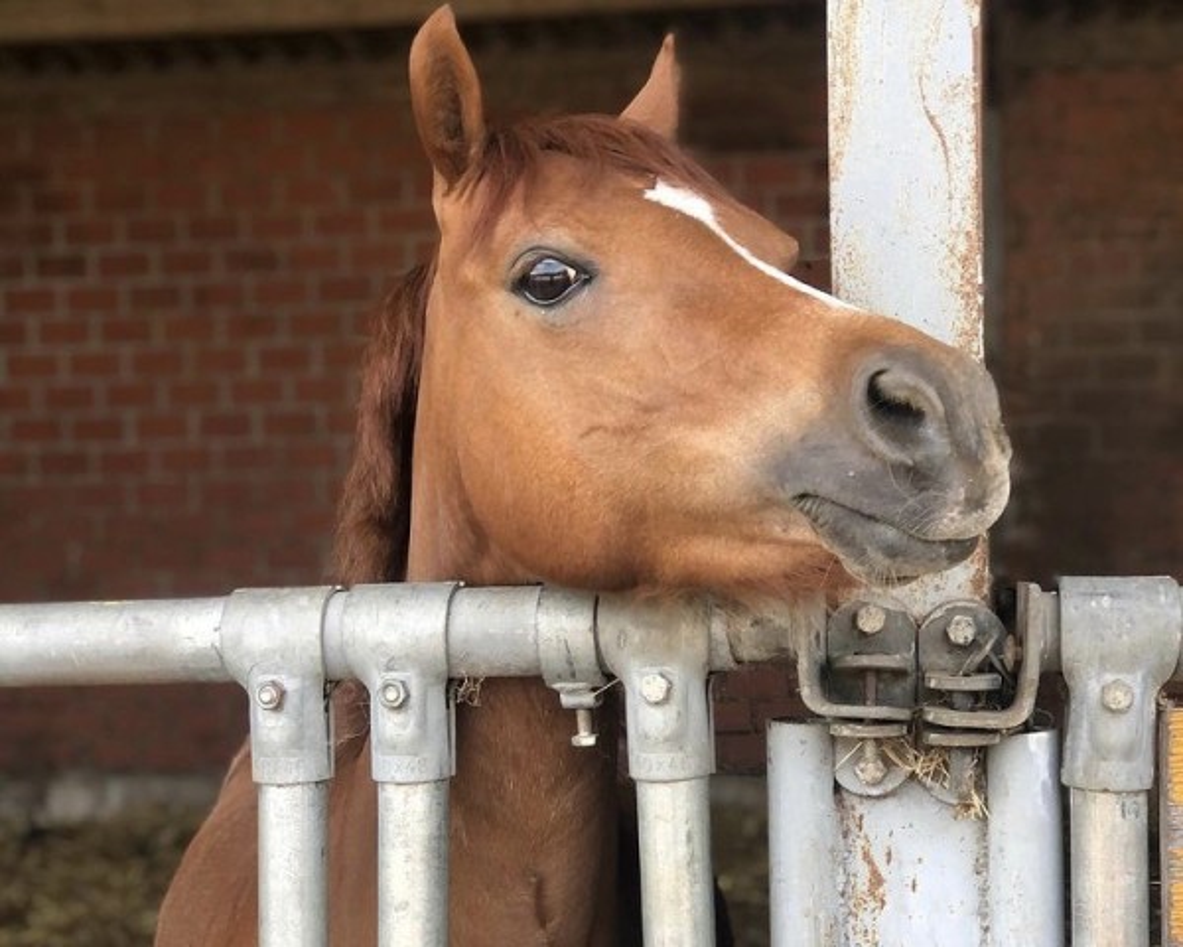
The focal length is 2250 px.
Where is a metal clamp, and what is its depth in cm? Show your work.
Location: (1114, 675)
Edge pixels: (1105, 790), (1124, 579)
Apparent span = √((1124 - 1105)² + (790 - 579)²) = 212 px
Real span ≈ 14.5 cm
Distance from the camera = focal length × real span / apparent span = 2250 × 14.5 / 212 = 153.9 cm
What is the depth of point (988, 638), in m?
1.595
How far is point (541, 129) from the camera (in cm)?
182.4
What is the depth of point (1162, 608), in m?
1.539
